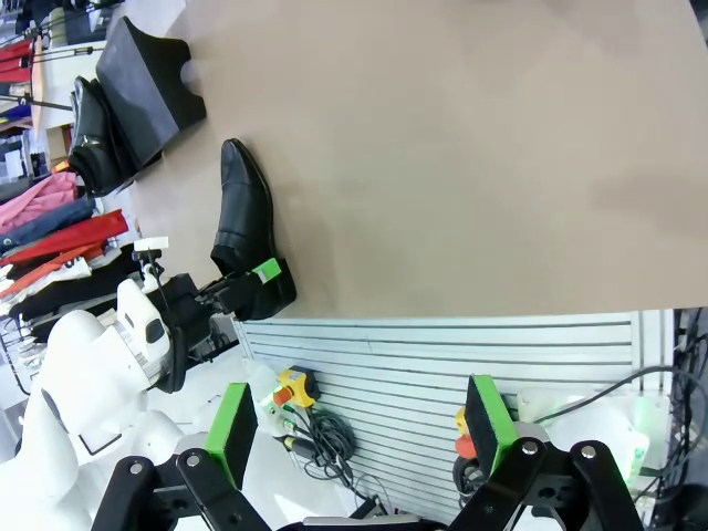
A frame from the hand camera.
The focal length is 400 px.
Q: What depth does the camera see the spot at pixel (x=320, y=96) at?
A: 454 millimetres
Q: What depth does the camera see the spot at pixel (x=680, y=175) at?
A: 240 millimetres
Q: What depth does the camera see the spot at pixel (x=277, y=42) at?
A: 464 millimetres
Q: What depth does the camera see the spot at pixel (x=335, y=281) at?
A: 552 millimetres
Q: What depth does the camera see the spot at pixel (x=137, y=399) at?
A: 452 millimetres
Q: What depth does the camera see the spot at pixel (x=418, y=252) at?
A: 445 millimetres
